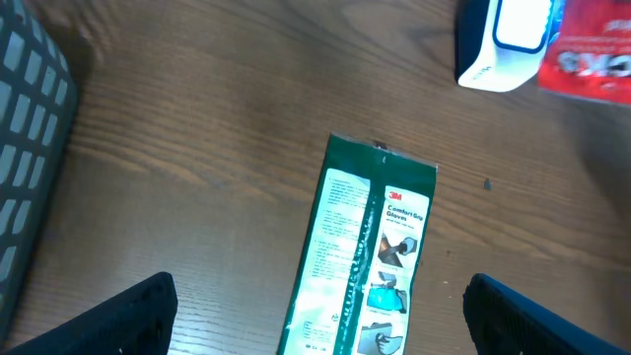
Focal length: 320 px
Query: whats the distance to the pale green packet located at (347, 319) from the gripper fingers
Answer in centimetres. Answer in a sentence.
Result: The separation between the fingertips and the pale green packet measures 27.0 centimetres.
